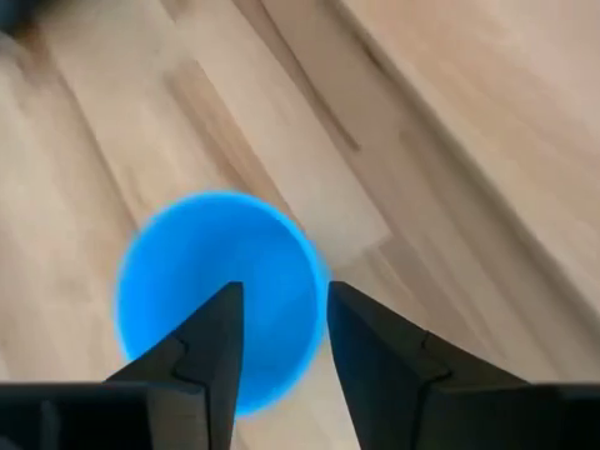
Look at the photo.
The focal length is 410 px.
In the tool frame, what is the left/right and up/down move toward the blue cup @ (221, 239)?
left: 2.7 centimetres, then down: 2.4 centimetres
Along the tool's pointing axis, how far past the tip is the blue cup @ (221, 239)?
approximately 9.7 centimetres
